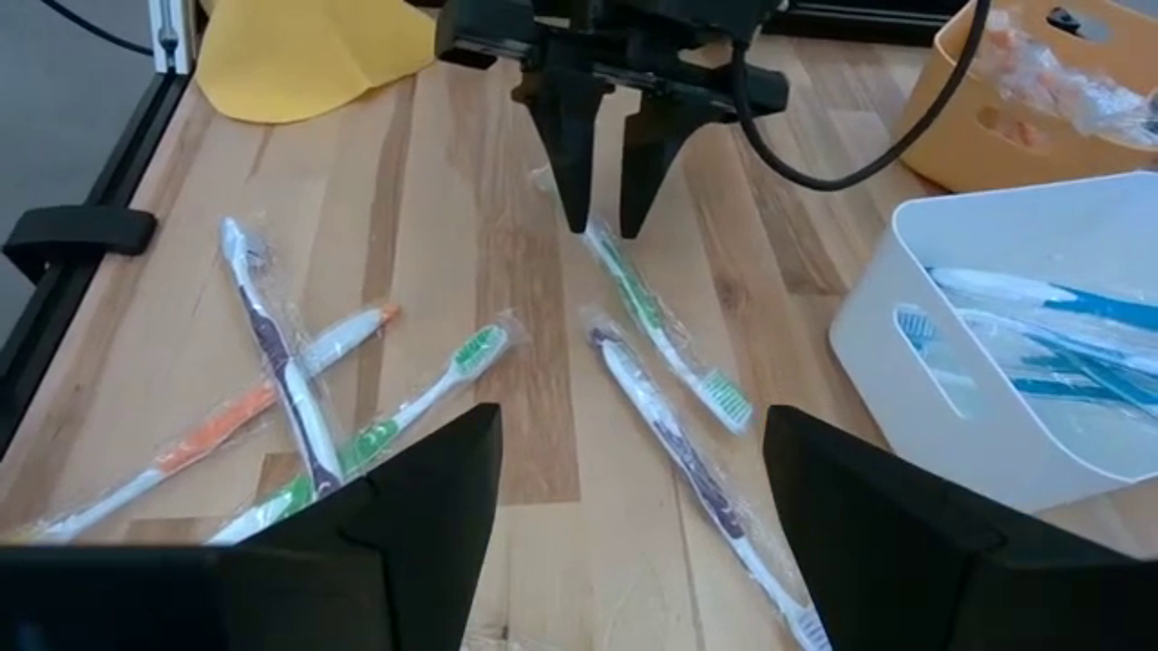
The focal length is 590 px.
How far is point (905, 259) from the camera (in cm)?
25.3
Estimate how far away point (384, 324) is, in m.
0.29
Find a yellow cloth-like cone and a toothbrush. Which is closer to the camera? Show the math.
Yellow cloth-like cone: at (295, 53), depth ≈ 36.6 cm
Toothbrush: at (625, 367), depth ≈ 28.9 cm
Depths: 28.9 < 36.6
Answer: toothbrush
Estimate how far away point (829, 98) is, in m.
0.47
